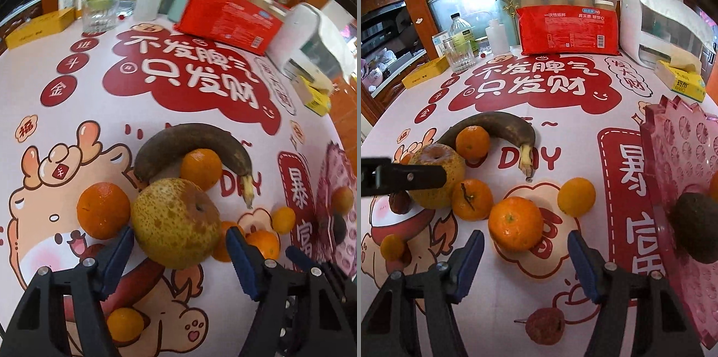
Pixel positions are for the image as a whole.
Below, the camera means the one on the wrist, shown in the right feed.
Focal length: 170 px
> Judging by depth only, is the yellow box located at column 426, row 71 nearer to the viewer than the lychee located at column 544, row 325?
no
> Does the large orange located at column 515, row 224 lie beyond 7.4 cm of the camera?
yes
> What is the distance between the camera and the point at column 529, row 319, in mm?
Looks like 94 mm.
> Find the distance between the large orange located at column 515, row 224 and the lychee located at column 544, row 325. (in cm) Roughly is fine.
That's roughly 8 cm.
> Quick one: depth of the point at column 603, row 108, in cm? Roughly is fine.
It's roughly 23 cm from the lens.
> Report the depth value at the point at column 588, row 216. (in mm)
Close to 151 mm.
